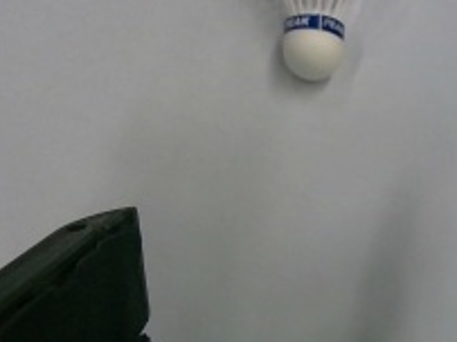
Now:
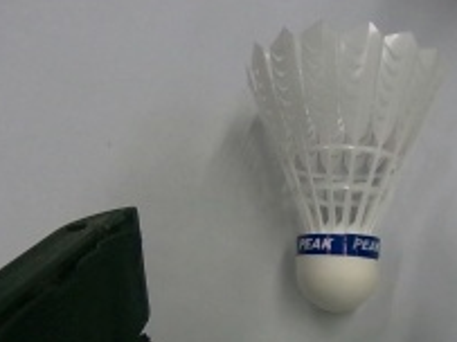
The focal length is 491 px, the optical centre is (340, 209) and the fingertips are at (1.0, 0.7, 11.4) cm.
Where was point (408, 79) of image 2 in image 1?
out of view
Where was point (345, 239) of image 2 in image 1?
[319, 18]
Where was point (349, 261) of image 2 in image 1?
[322, 35]
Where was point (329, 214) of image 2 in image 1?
[307, 1]
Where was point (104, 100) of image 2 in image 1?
out of view
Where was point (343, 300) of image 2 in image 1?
[314, 64]
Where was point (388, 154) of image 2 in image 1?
out of view
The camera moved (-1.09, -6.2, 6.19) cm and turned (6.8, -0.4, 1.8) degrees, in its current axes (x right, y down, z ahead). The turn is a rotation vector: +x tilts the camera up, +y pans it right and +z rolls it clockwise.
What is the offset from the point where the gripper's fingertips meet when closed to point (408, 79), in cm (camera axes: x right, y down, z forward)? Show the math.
Match in image 1: out of view, so can't triangulate
Estimated depth: about 14.6 cm
Right of the camera = (x - centre x) * depth / focal length = (408 - 340) * 14.6 / 491 = 2.0 cm
Down from the camera = (y - centre y) * depth / focal length = (79 - 209) * 14.6 / 491 = -3.9 cm
Offset = (right, down, depth) - fingertips = (2.0, -3.9, 14.6) - (1.0, 0.7, 11.4) = (1.0, -4.6, 3.2) cm
If I closed now, would that point be between the fingertips? no
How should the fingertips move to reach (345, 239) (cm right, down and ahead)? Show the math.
Match in image 1: (319, 18)
Lens distortion: small
Without the rotation = (319, 18) rotated by (-6.8, 0.4, -1.8) degrees = (318, 83)
Shift in y = 83 - 239 = -156 px
Pixels from centre = 83 - 209 = -126 px
Depth = (focal length * move down - pixels from centre * move ahead) / shift = (491 * (-6.2) - (-126) * 6.19) / (-156) = (-3044.2 - (-779.94)) / (-156) = -2264.26 / (-156) = 14.5 cm
Right of the camera = (x - centre x) * depth / focal length = (345 - 340) * 14.5 / 491 = 0.1 cm
Down from the camera = (y - centre y) * depth / focal length = (239 - 209) * 14.5 / 491 = 0.9 cm
Offset = (right, down, depth) - fingertips = (0.1, 0.9, 14.5) - (1.0, 0.7, 11.4) = (-0.9, 0.2, 3.1) cm
If I closed now, would that point be between the fingertips? no
